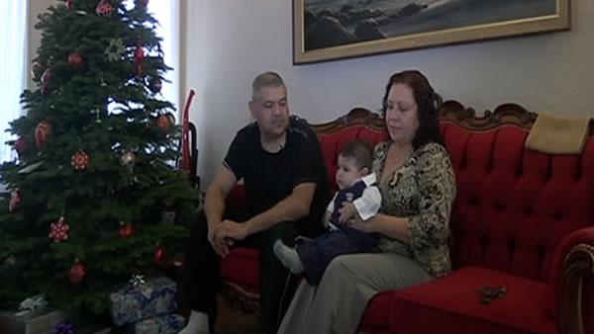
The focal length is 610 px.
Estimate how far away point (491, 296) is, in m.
1.965
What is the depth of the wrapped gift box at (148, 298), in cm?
308.4
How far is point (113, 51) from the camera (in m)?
3.160
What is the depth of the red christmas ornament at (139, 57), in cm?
324.8
